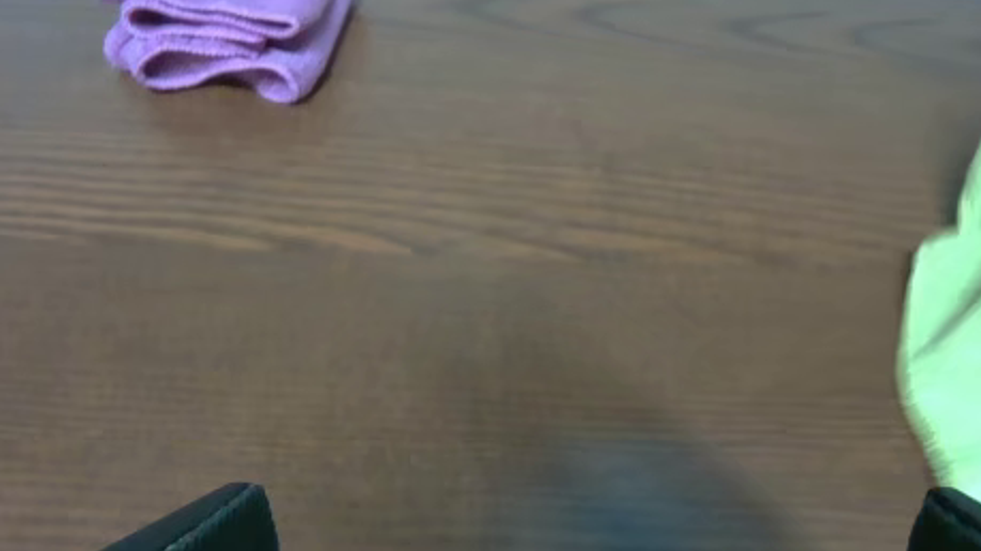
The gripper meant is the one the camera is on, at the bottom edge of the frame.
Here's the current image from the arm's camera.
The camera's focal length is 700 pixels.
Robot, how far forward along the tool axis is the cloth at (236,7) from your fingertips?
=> 32.1 cm
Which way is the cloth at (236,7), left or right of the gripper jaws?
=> left
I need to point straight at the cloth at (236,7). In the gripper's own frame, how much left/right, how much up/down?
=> 18.6 cm left / 4.1 cm up
